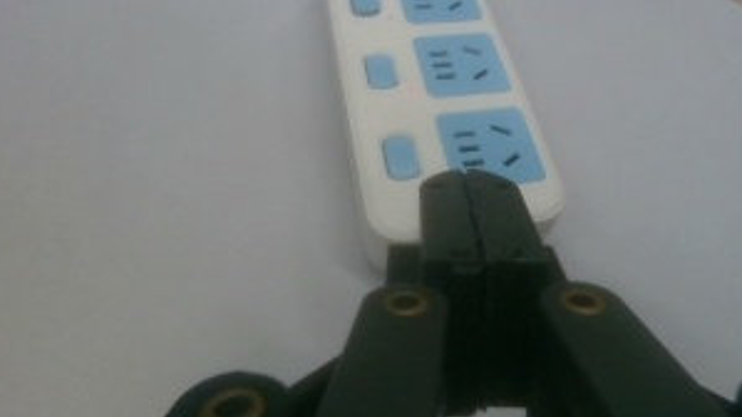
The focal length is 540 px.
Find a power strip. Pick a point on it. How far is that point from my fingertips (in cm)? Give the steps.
Where the fingertips would meet: at (458, 210), depth ≈ 11.2 cm
Power strip: at (438, 107), depth ≈ 20.5 cm
Forward = object depth - fingertip depth = 20.5 - 11.2 = 9.3 cm
Right of the fingertips ≈ 0.0 cm
Down from the fingertips ≈ -3.3 cm
Total distance = √(forward² + right² + down²) = √(9.3² + 0.0² + (-3.3)²) = 9.9 cm
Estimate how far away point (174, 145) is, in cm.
21.9
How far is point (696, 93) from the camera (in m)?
0.270
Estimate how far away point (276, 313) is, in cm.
18.6
